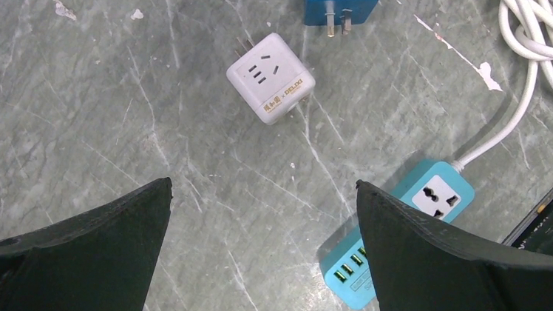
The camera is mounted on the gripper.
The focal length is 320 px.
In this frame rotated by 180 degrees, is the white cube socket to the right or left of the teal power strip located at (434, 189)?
right
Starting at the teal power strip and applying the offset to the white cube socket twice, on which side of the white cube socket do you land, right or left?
left
